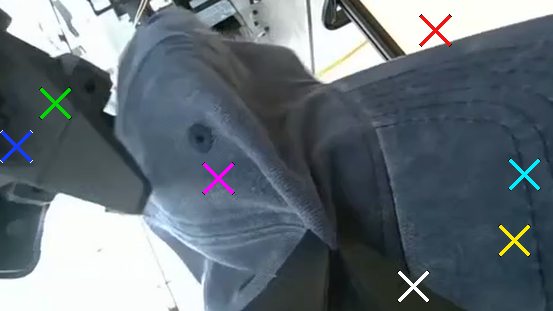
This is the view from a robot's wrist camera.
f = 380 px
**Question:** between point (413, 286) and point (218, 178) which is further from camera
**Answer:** Point (218, 178) sits farther back.

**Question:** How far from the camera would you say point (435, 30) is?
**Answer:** It's 412 mm away.

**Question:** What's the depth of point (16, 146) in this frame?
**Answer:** Somewhere near 133 mm.

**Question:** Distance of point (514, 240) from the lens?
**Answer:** 108 mm, roughly.

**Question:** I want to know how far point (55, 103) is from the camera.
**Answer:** Estimated at 127 mm.

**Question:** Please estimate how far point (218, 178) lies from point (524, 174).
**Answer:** Around 93 mm, point to point.

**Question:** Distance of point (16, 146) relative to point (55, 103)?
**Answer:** Looks like 23 mm.

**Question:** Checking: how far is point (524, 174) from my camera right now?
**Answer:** Close to 110 mm.

